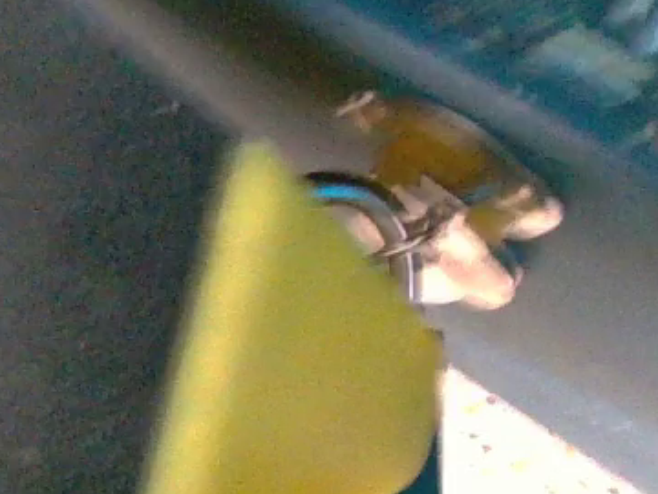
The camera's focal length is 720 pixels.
### How far is it from point (446, 231) over to the small pale padlock near (466, 262)?
roughly 0.005 metres

### Compare the depth of point (446, 231) and point (364, 286). Which is farther?
point (446, 231)

### what is distance of the small pale padlock near (466, 262) to the camera
roughly 0.087 metres

### How far is point (6, 346) to point (463, 249)?
roughly 0.055 metres

